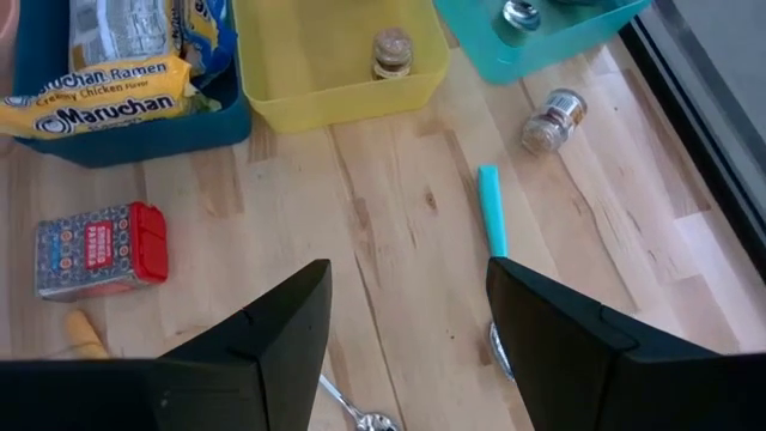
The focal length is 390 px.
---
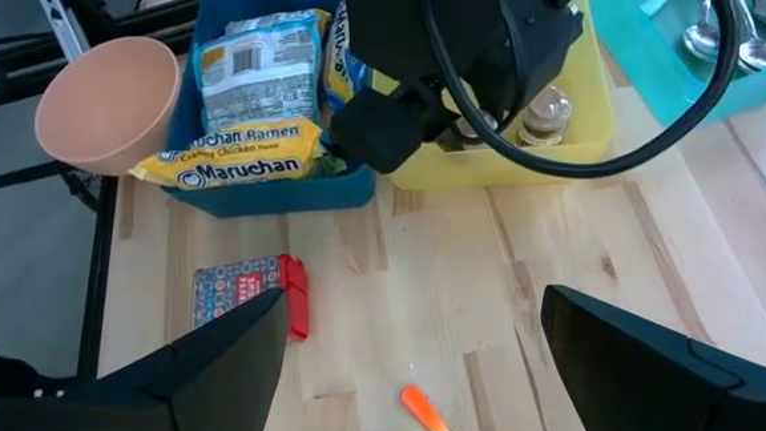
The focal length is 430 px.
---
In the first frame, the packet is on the left.
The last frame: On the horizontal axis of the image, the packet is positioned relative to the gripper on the left.
